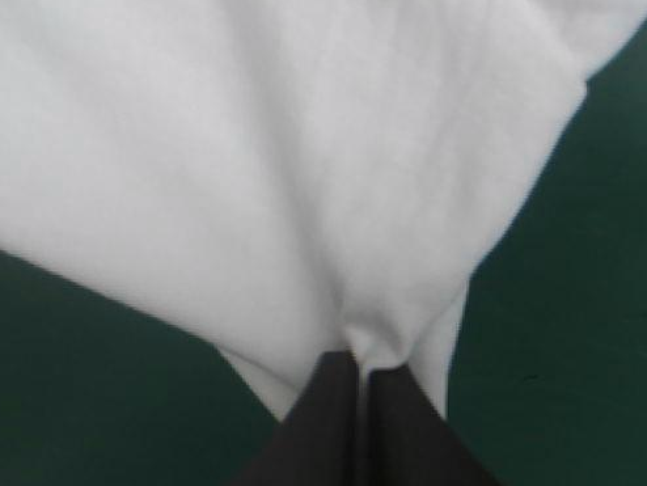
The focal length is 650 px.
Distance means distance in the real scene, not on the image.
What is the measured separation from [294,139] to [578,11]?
5.8 cm

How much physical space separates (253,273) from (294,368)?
23 mm

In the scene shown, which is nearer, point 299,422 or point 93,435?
point 299,422

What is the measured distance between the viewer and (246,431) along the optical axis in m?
0.184

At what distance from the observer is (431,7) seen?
117 millimetres

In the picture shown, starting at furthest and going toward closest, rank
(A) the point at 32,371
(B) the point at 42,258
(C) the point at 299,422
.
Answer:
(A) the point at 32,371
(B) the point at 42,258
(C) the point at 299,422

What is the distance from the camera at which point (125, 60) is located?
0.143 meters

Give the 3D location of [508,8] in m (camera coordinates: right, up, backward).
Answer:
(0.032, 0.041, -0.111)

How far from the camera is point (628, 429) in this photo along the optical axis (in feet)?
0.477

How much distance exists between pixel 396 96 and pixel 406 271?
0.034m

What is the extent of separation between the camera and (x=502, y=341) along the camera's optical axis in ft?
0.484

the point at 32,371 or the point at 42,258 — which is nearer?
the point at 42,258

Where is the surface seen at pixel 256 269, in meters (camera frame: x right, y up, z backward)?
(-0.015, -0.006, -0.145)

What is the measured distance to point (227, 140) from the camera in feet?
0.460

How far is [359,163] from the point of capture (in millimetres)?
129

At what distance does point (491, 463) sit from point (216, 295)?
0.261 feet

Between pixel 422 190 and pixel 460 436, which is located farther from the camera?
pixel 460 436

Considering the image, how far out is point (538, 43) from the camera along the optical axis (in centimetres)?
11.2

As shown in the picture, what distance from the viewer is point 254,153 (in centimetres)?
13.9

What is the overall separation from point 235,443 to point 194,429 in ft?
0.041

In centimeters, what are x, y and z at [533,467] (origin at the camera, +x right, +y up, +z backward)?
(5.1, -5.5, -15.8)

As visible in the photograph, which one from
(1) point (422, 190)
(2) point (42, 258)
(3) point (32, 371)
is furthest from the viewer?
(3) point (32, 371)

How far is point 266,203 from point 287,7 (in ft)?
0.133
